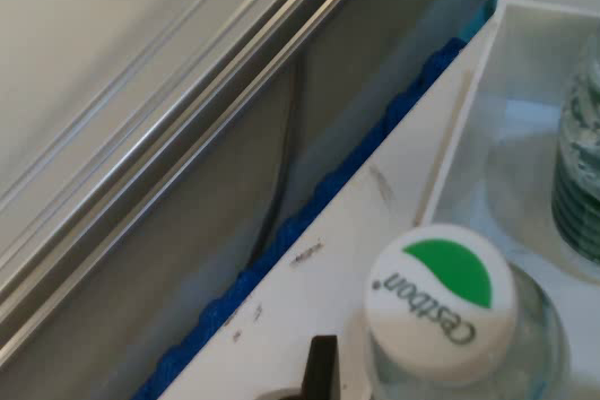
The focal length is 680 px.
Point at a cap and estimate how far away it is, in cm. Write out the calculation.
Pixel: (441, 298)
Edge pixels: (441, 225), (441, 381)
Apparent span = 381 − 225 = 156 px
True span ≈ 3.3 cm
Depth = focal length × true span ÷ apparent span = 680 × 3.3 ÷ 156 = 14.4 cm
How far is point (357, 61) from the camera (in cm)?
64.8
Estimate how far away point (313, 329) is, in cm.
34.6
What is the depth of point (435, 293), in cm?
14.1
